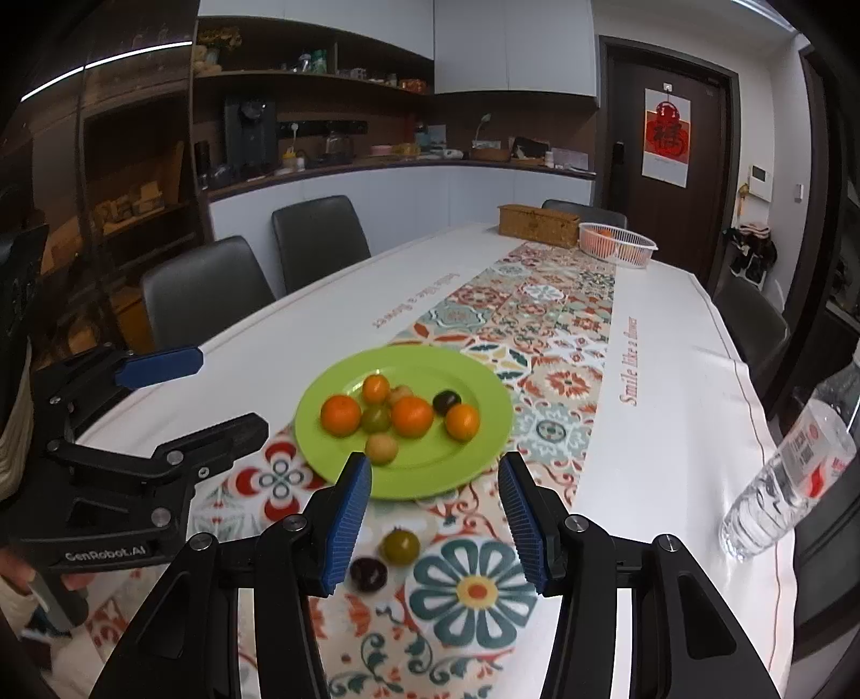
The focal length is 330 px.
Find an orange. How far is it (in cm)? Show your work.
Location: (342, 413)
Edges: (340, 394), (340, 436)
Apparent size = 436 - 394 = 42 px
Real size: about 3.9 cm
Depth = focal length * real size / apparent size = 330 * 3.9 / 42 = 30.6 cm
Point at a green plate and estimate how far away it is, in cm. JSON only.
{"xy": [431, 464], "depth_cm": 27.9}
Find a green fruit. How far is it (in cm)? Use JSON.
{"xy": [401, 547], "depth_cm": 20.4}
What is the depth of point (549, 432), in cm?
31.8
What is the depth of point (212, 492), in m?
0.249
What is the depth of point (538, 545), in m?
0.072
